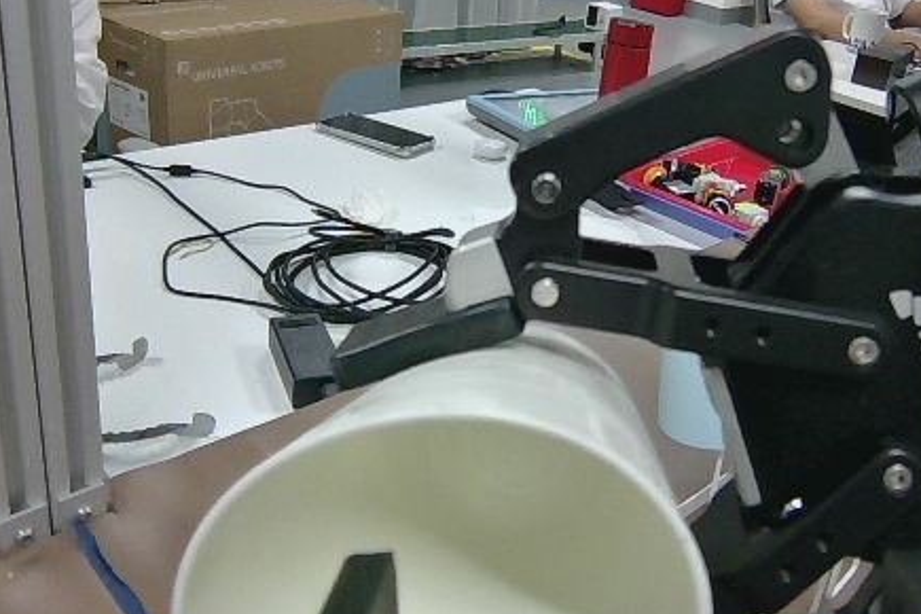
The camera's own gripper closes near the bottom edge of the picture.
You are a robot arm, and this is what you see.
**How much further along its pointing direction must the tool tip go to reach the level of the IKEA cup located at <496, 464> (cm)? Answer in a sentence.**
To be level with the IKEA cup located at <496, 464>, the gripper must still advance 0.7 cm.

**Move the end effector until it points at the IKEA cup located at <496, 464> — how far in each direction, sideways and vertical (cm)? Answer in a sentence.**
Depth aside, aligning with the IKEA cup located at <496, 464> needs a move of 2.6 cm left and 1.8 cm up.

